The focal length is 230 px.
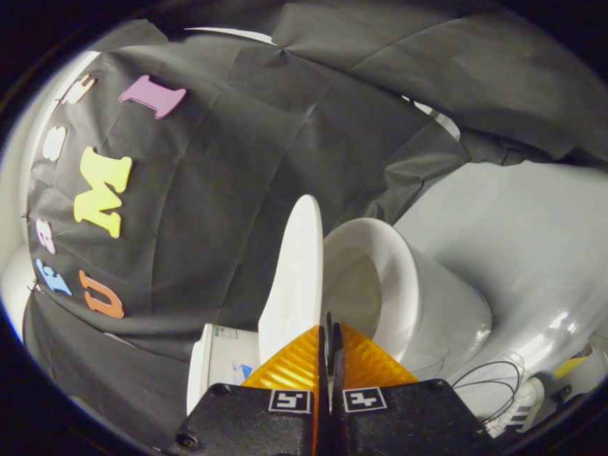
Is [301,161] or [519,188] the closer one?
[519,188]

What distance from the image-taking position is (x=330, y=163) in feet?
2.992

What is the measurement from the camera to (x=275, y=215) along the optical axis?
98.7cm

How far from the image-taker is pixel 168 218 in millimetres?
846

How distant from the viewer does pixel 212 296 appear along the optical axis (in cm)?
105.5

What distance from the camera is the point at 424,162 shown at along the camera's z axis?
0.822m

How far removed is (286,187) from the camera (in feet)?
3.116

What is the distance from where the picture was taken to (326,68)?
59.2 centimetres

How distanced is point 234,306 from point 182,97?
1.174 meters

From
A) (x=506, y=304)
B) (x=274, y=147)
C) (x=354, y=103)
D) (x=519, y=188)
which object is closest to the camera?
(x=506, y=304)

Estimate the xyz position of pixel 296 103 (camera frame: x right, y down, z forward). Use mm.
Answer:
(-44, -542, 743)

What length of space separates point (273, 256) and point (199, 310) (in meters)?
0.552

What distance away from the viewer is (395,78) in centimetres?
46.1

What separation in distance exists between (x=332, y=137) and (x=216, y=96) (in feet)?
1.679

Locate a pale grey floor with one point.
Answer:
(535, 241)

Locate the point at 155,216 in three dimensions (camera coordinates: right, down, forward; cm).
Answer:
(-64.4, -6.2, 82.1)

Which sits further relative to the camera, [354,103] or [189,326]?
[189,326]

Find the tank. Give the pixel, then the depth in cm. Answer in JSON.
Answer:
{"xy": [218, 361], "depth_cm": 43.3}

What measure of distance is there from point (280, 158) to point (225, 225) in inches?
15.63
